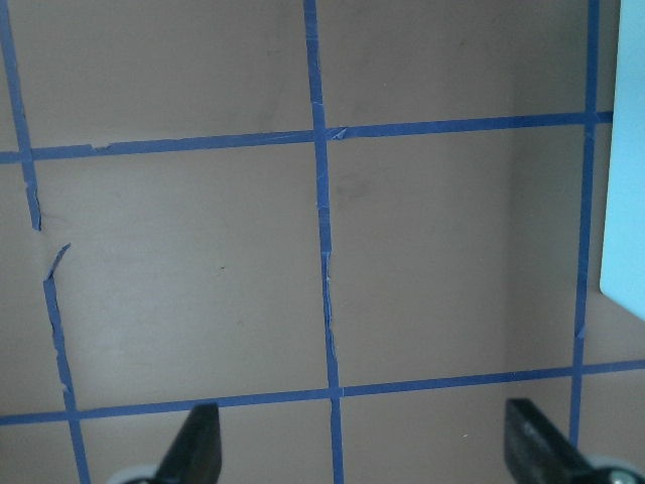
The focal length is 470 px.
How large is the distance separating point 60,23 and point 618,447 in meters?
0.655

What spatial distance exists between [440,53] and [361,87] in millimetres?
72

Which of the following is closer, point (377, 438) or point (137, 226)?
point (137, 226)

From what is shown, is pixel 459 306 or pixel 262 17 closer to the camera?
pixel 262 17

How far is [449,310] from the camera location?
0.442 m

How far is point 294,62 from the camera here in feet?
1.273

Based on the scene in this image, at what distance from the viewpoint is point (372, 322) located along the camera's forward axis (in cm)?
44.0

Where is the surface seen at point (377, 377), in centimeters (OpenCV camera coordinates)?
(5.1, 13.1, 45.2)

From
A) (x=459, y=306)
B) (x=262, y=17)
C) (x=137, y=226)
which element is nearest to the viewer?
(x=262, y=17)

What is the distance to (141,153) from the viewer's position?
39.6 centimetres

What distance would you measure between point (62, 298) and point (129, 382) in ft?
0.321

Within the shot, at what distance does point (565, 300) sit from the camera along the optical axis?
44.6 centimetres

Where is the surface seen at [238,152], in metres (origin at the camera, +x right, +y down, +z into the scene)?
(-0.074, -0.076, 0.401)

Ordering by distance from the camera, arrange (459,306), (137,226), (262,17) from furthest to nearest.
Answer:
1. (459,306)
2. (137,226)
3. (262,17)

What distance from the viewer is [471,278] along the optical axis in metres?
0.436

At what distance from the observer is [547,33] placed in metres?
0.394

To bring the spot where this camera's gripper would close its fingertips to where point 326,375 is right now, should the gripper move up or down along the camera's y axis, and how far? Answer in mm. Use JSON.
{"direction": "down", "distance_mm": 70}

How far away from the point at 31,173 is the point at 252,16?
0.745 feet

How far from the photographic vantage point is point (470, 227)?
42.6 cm

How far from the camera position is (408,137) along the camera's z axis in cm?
40.6

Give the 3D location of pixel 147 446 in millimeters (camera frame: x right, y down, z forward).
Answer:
(-172, 198, 454)

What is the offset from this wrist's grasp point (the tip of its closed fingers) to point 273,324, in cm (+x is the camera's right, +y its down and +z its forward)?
(-5.9, 1.9, 27.5)

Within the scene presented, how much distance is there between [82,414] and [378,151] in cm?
37.0

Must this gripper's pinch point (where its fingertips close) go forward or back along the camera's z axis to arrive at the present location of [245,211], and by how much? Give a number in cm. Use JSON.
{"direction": "forward", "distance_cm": 25.1}

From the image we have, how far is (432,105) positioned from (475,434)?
1.060ft

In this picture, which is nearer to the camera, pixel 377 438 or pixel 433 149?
pixel 433 149

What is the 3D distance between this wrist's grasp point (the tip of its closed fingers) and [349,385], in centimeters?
30.3
